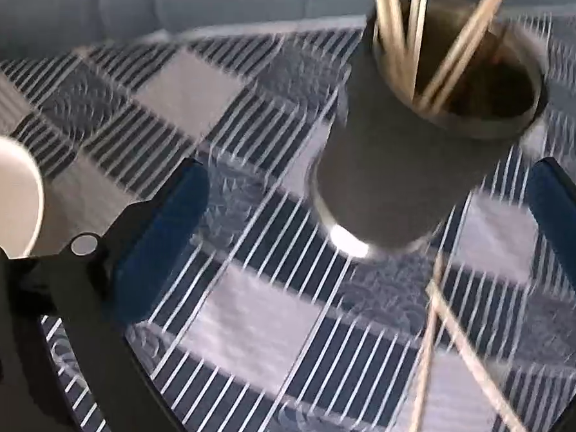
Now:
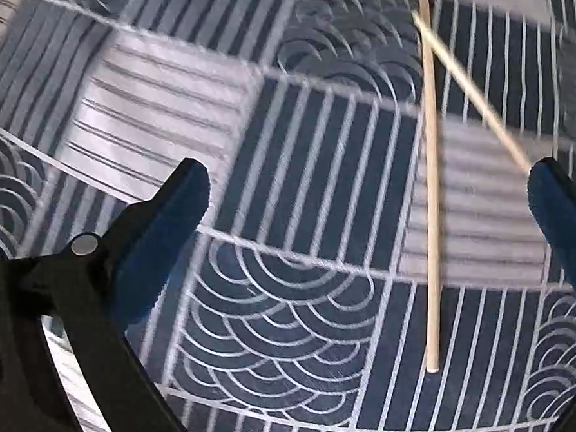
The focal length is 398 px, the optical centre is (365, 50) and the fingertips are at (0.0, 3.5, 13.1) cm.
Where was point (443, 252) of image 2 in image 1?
[421, 423]
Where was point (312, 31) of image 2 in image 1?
[362, 284]
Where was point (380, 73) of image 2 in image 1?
[402, 315]
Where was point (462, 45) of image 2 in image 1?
[458, 300]
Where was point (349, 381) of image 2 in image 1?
out of view
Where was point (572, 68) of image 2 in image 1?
[535, 314]
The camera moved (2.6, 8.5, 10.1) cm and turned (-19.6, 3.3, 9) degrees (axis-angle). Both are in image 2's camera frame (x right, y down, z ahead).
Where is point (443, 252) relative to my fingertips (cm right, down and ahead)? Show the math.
In image 1: (421, 423)
Lens distortion: too large to triangulate
Estimated depth ≈ 15.0 cm
Right of the camera ≈ 3.3 cm
Down from the camera ≈ 8.5 cm
Offset = (right, down, depth) − fingertips = (3.3, 8.5, 15.0) − (0.0, 3.5, 13.1) = (3.3, 5.0, 1.9) cm
Between the fingers? no
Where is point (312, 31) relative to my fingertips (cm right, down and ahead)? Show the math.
In image 1: (362, 284)
Lens distortion: too large to triangulate
Estimated depth ≈ 18.9 cm
Right of the camera = (x − centre x) × depth ÷ focal length = (312 − 365) × 18.9 ÷ 398 = -2.5 cm
Down from the camera = (y − centre y) × depth ÷ focal length = (31 − 50) × 18.9 ÷ 398 = -0.9 cm
Offset = (right, down, depth) − fingertips = (-2.5, -0.9, 18.9) − (0.0, 3.5, 13.1) = (-2.5, -4.4, 5.8) cm
Between the fingers? no
